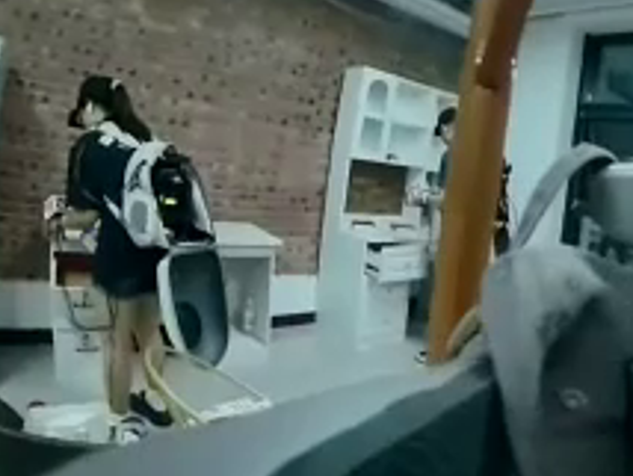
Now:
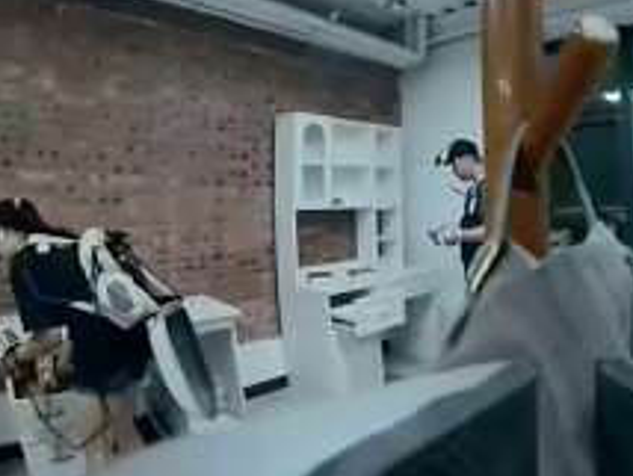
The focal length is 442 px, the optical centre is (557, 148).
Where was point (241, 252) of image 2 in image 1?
[293, 189]
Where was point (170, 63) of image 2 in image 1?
[253, 4]
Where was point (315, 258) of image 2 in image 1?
[361, 207]
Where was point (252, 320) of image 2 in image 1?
[292, 255]
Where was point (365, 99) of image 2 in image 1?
[432, 64]
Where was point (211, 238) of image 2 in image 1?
[267, 171]
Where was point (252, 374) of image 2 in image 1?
[283, 304]
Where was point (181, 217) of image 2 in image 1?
[243, 148]
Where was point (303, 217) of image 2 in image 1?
[357, 166]
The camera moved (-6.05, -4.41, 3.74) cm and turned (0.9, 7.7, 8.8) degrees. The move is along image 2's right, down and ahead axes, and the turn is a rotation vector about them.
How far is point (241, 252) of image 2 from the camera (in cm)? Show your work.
Same point in image 1: (293, 189)
Lens distortion: too large to triangulate
Depth ≈ 241.6 cm
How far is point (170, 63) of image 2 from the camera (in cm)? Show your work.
Same point in image 1: (253, 4)
Lens distortion: too large to triangulate
Depth ≈ 207.6 cm
